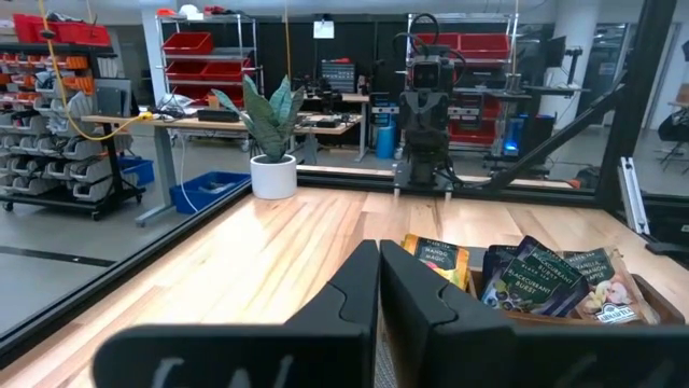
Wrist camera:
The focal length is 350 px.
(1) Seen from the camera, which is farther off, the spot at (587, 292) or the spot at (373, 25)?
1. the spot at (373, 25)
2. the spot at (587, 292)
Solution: 1.
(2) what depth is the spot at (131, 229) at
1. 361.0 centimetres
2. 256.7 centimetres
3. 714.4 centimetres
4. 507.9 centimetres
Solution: 2.
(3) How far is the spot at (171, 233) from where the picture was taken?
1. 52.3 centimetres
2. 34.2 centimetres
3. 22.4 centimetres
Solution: 1.
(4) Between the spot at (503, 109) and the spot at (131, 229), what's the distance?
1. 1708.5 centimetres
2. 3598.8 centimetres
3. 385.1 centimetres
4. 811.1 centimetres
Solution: 3.
